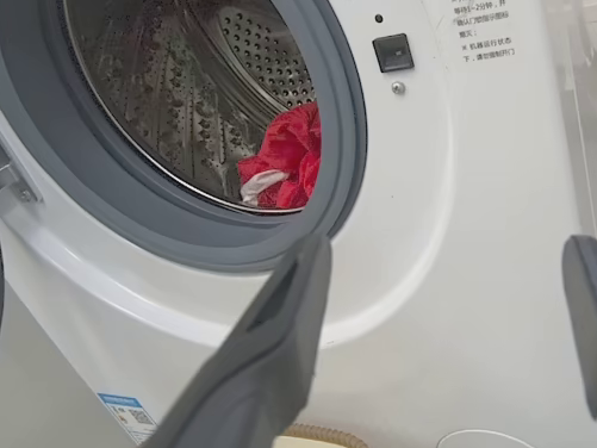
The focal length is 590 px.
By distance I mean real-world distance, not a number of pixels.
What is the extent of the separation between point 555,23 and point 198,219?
1.222 feet

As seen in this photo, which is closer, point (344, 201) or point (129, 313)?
point (344, 201)

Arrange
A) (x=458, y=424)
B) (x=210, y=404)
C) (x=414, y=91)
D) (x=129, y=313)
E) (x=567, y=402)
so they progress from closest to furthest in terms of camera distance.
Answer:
(x=210, y=404), (x=414, y=91), (x=567, y=402), (x=458, y=424), (x=129, y=313)

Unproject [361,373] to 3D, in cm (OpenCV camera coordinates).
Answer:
(5.3, 12.1, 48.8)

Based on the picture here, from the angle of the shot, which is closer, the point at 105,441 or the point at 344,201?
the point at 344,201

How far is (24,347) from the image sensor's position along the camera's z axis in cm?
111.8

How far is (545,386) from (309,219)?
208mm

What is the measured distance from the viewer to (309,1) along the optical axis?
32.9 cm

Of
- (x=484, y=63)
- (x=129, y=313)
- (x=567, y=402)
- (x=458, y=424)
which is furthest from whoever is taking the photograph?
(x=129, y=313)

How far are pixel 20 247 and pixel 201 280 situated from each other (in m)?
0.18

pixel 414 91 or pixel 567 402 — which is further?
pixel 567 402

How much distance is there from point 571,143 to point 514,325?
0.467 ft

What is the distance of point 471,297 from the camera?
1.265 ft

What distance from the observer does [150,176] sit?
0.57 metres

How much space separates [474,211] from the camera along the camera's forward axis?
0.34 meters

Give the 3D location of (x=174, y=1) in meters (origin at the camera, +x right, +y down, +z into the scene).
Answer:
(-0.145, -0.263, 0.706)

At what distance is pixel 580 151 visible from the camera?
310 millimetres

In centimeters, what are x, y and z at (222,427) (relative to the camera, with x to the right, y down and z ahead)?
(-0.8, 2.2, 7.0)

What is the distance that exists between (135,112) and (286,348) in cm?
63.6

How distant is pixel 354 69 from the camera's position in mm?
346

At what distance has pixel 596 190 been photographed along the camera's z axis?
1.167ft

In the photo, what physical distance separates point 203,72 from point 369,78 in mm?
435

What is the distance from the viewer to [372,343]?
46.1cm
